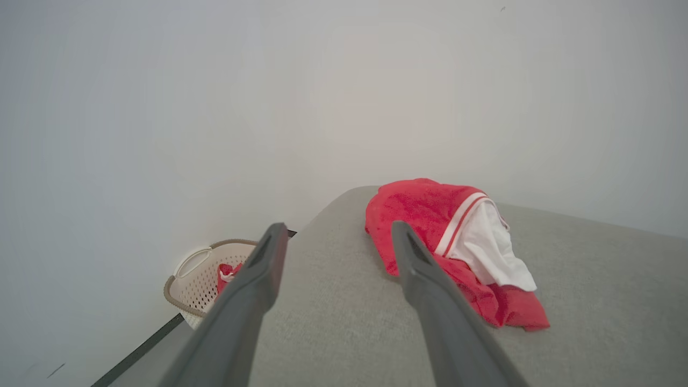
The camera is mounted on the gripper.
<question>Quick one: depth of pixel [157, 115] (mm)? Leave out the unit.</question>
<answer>564</answer>
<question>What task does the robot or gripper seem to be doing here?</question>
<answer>It seems to be picking up clothing or cloth, perhaps to move it to or from a basket.</answer>
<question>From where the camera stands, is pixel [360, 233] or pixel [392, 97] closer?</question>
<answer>pixel [360, 233]</answer>
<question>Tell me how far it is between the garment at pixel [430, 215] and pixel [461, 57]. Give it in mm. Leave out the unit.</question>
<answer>415</answer>
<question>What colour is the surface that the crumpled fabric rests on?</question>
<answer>The surface is grey.</answer>
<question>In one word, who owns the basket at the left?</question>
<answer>Unknown</answer>
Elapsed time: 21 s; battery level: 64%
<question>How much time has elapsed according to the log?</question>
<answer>21 seconds</answer>
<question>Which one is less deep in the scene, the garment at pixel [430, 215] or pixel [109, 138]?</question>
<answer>garment at pixel [430, 215]</answer>
